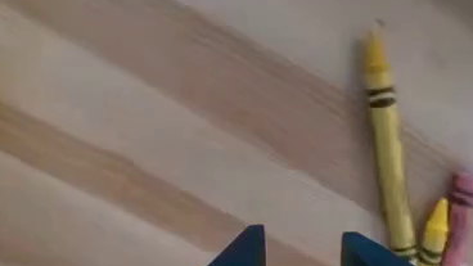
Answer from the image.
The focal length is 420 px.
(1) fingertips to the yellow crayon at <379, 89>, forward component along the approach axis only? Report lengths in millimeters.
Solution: Along where the gripper points, the separation between its tips and the yellow crayon at <379, 89> is 47 millimeters.
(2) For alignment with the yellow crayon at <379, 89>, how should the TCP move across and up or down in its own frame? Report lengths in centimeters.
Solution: The alignment correction needed for the yellow crayon at <379, 89> in the gripper's frame is 2.5 centimeters right and 3.3 centimeters up.
